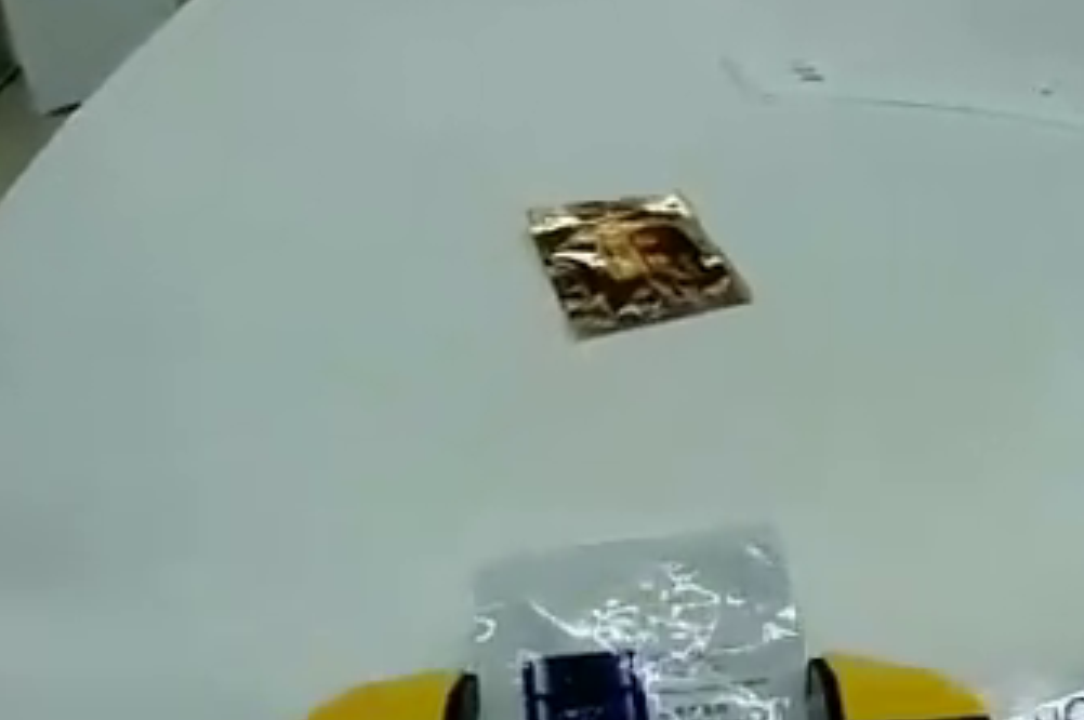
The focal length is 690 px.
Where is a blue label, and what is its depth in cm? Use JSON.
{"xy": [589, 708], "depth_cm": 10.2}
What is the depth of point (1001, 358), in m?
0.224
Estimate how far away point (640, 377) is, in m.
0.209
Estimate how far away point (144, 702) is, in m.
0.125
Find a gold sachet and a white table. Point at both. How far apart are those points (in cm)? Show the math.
Gold sachet: at (637, 264), depth ≈ 24.4 cm
White table: at (296, 325), depth ≈ 21.5 cm
Gap in the image plane ≈ 11.9 cm
Depth gap = 24.4 - 21.5 = 2.9 cm
Straight-line distance = √(gap in the image plane² + depth gap²) = √(11.9² + 2.9²) = 12.2 cm
